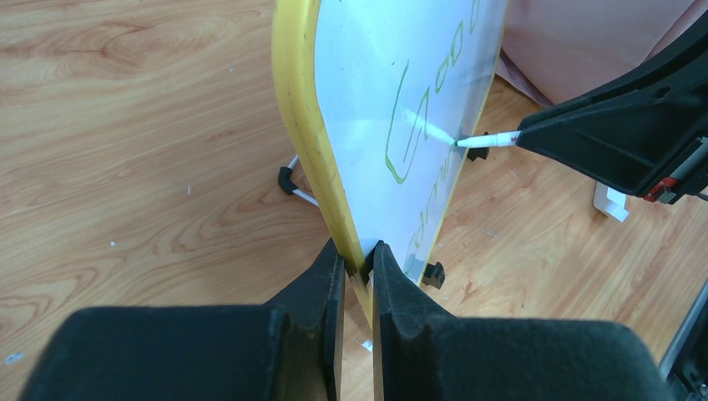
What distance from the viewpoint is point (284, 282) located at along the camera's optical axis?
28.8 cm

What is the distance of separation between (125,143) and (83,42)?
0.097 metres

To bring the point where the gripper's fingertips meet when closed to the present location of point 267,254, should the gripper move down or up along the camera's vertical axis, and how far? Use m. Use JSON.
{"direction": "down", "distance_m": 0.022}

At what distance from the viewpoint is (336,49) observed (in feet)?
0.245

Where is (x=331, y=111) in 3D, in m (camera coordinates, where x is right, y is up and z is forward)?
(-0.006, 0.020, 0.079)

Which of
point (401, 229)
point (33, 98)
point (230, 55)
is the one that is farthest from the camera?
point (230, 55)

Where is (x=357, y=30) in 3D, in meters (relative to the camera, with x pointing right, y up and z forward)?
(-0.001, 0.039, 0.081)

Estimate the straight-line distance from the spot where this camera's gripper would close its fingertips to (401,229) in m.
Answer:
0.035

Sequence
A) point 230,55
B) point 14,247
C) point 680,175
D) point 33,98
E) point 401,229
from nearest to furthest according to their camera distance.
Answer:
point 401,229
point 680,175
point 14,247
point 33,98
point 230,55

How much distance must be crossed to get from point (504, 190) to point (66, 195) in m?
0.404

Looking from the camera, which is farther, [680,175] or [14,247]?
[14,247]

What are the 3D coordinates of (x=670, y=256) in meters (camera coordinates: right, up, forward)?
(0.415, -0.069, 0.476)

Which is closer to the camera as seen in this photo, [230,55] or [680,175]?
[680,175]

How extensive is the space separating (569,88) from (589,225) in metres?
0.168

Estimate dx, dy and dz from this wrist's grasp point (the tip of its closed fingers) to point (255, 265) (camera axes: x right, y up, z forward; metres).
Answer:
(-0.082, -0.030, 0.135)

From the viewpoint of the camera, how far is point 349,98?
0.086 meters

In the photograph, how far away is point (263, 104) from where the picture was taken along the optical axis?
333mm

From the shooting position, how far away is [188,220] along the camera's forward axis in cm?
27.7

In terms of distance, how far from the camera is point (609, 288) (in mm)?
417

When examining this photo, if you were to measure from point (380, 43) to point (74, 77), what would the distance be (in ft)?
0.990

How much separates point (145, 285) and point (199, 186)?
83 mm

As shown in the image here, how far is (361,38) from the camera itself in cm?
8.4

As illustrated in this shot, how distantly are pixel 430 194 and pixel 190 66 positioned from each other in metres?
0.245

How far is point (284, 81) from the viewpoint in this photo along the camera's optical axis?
67 millimetres

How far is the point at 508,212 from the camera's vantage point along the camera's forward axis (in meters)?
0.398

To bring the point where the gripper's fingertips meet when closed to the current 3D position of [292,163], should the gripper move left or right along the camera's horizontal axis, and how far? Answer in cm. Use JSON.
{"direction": "left", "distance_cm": 5.9}

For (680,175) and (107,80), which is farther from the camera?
(107,80)
